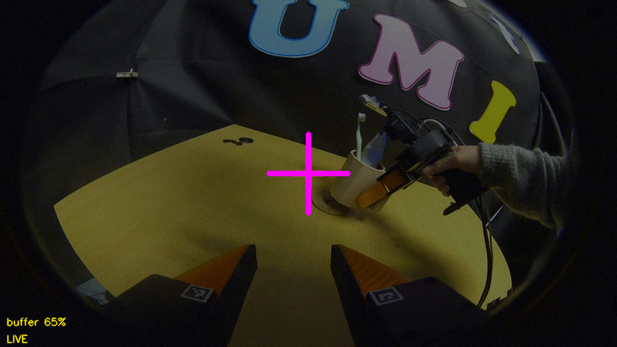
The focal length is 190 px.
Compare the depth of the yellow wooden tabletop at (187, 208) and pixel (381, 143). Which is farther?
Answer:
pixel (381, 143)
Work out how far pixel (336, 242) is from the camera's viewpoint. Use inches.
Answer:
roughly 11.8in
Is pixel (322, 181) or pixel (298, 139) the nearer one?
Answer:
pixel (322, 181)
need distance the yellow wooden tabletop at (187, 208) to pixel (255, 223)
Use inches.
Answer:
roughly 4.8in
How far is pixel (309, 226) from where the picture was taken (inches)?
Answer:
roughly 12.7in
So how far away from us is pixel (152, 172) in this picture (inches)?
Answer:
roughly 11.7in
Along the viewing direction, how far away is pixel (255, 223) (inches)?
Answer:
roughly 11.5in
